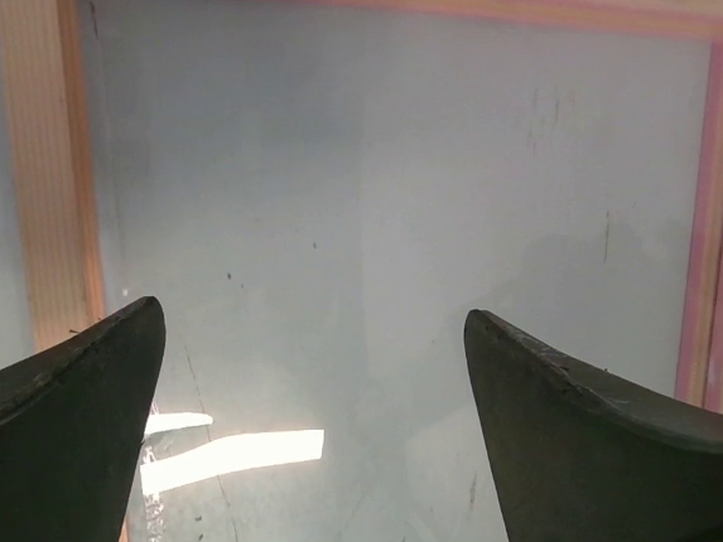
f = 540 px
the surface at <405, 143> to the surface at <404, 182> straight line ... 1.5 centimeters
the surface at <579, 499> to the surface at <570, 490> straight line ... 0.3 centimeters
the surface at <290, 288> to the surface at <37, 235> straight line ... 8.6 centimeters
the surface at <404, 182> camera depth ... 21.4 centimeters
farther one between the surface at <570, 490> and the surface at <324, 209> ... The surface at <324, 209>
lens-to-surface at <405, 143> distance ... 21.0 centimeters
